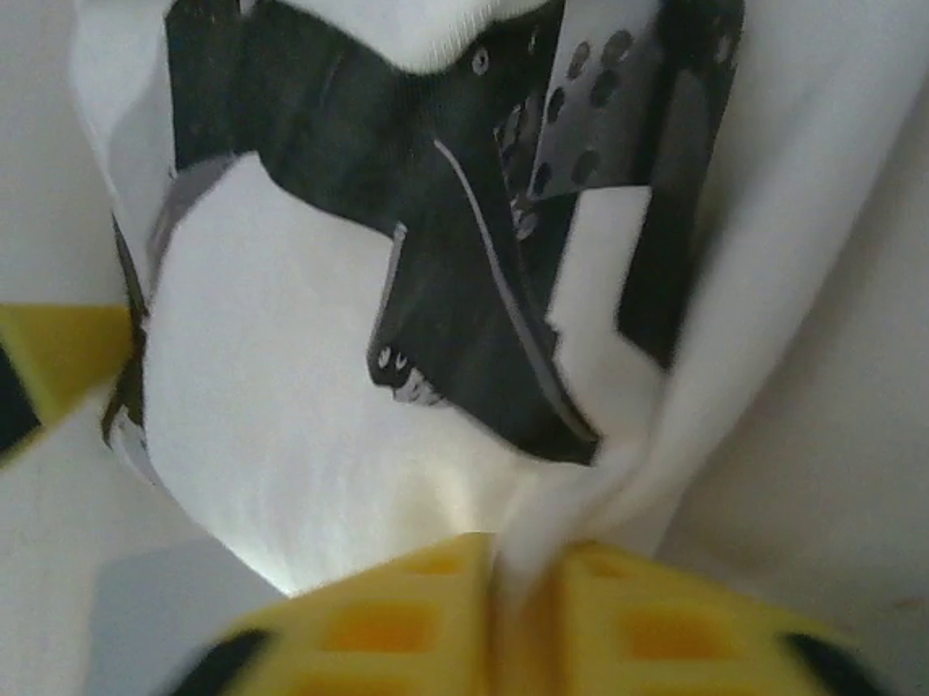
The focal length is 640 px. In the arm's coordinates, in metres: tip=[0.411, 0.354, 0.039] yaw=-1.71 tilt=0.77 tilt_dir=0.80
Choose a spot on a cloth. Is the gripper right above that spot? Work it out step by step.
Cloth: at (855, 39)
Going straight down, the gripper lands at: (598, 526)
Gap right in the image ≈ 0.039 m
Gap up in the image ≈ 0.072 m
Image right, in the arm's axes = (cos(yaw), sin(yaw)) = (cos(-1.71), sin(-1.71)) = (-0.139, -0.990)
Image up, in the arm's axes = (-sin(yaw), cos(yaw)) = (0.990, -0.139)
Move = gap right · image right + gap up · image up = 0.039 · (-0.139, -0.990) + 0.072 · (0.990, -0.139) = (0.066, -0.049) m
Goal = tip + move = (0.411, 0.354) + (0.066, -0.049) = (0.477, 0.305) m
Distance to move = √(0.066² + (-0.049)²) = 0.082 m
Lined up (within 0.02 m)? 0.082 ≥ 0.02, so no
